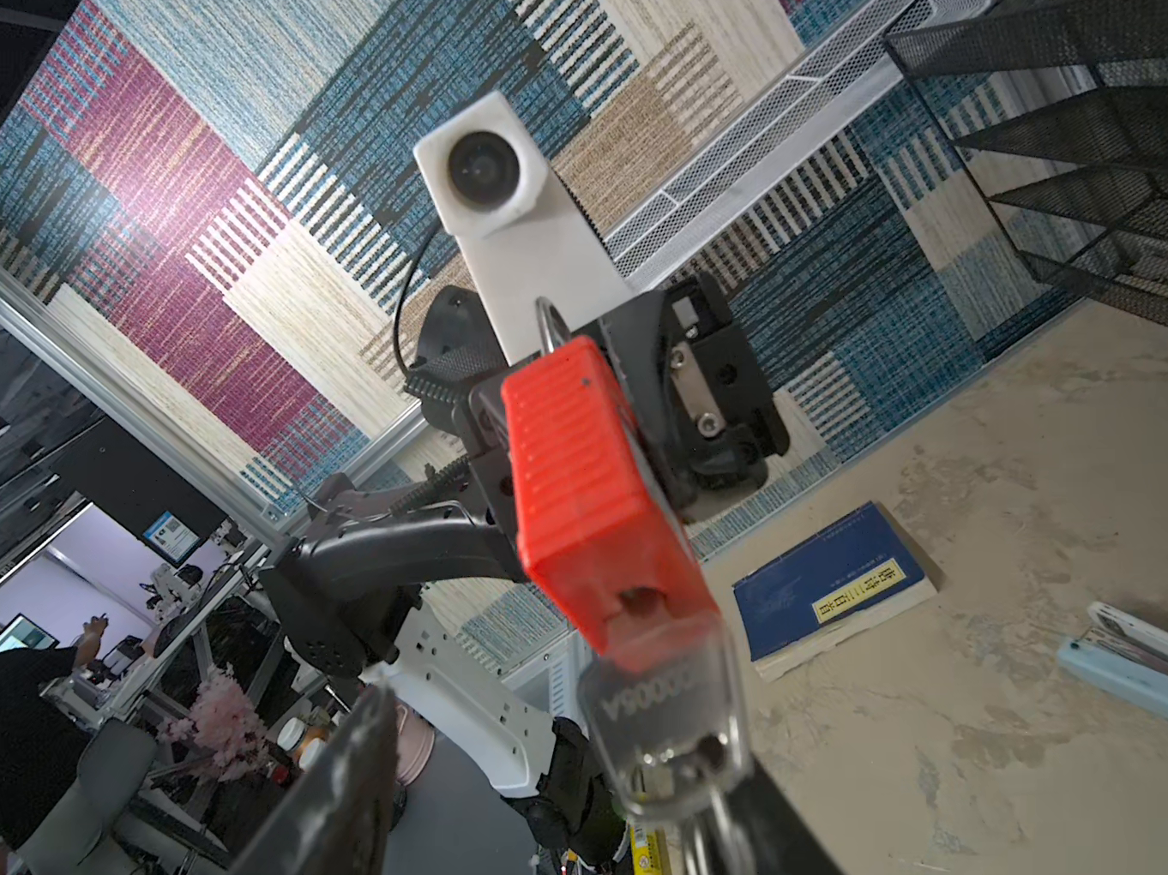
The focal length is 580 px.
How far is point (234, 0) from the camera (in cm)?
60.1
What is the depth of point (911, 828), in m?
0.435
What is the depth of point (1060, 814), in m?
0.384
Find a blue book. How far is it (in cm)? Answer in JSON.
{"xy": [845, 580], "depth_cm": 59.8}
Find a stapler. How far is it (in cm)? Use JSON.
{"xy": [1124, 655], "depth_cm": 39.7}
